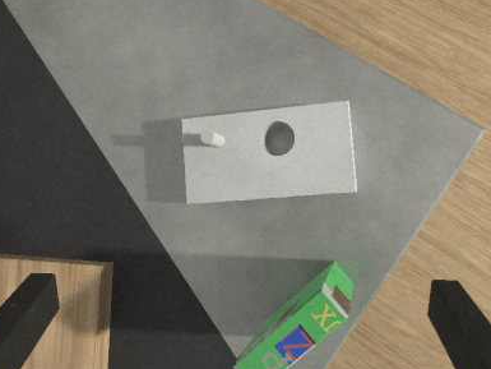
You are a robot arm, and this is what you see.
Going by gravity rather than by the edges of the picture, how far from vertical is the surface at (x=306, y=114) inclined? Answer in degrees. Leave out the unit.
90

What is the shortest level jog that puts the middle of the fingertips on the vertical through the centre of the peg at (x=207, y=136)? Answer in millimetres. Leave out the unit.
73

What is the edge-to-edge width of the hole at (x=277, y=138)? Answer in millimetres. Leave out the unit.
19

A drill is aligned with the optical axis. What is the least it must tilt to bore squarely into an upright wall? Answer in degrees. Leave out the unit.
77

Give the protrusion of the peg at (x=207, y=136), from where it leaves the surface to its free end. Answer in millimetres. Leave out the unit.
22

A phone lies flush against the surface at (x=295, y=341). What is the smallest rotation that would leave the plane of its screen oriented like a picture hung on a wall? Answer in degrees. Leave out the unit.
90

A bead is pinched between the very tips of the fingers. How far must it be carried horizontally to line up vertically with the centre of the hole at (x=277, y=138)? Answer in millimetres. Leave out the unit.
59

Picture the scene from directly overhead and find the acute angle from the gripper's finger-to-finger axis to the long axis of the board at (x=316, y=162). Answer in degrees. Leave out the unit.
5

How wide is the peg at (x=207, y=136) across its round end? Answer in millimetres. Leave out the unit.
7

